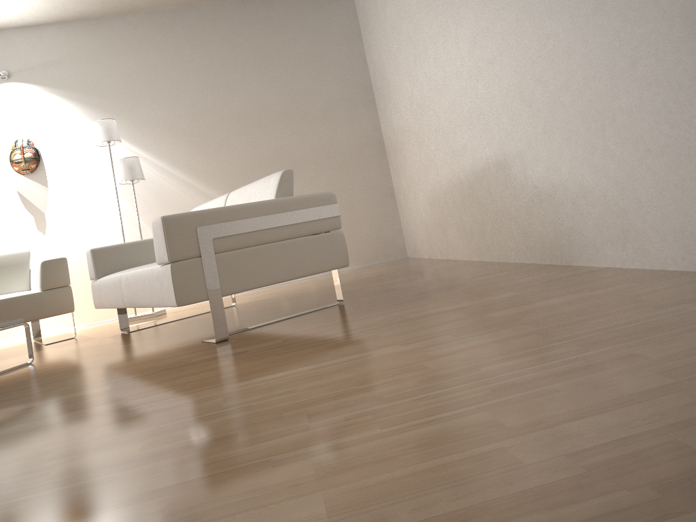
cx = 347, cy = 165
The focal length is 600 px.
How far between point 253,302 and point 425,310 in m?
2.16

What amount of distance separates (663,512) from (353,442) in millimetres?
522

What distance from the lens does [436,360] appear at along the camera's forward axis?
1474mm

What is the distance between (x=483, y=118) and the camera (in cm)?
342

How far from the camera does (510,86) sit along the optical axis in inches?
119

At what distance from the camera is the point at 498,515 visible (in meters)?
0.69

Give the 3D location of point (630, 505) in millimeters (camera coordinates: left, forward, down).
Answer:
(-310, 653, 372)

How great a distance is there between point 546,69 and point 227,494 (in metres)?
2.25

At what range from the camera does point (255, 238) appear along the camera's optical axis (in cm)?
273

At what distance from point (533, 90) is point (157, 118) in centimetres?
385

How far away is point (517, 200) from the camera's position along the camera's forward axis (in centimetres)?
318

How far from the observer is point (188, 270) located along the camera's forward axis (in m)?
2.54

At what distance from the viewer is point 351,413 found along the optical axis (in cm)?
119

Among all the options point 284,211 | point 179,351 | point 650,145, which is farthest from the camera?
point 284,211

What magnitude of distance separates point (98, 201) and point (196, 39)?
69.6 inches

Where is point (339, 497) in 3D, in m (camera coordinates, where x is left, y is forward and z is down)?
(0.01, 0.82, 0.46)

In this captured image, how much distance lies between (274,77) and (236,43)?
1.62 feet

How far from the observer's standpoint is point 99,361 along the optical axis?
108 inches

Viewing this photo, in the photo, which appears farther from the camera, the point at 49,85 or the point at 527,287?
the point at 49,85

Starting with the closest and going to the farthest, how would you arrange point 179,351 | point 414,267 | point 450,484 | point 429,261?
point 450,484
point 179,351
point 414,267
point 429,261

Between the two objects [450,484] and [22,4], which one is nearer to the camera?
[450,484]

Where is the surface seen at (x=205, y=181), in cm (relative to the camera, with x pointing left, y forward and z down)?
(133, 556, 14)

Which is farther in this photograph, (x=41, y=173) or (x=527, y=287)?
(x=41, y=173)
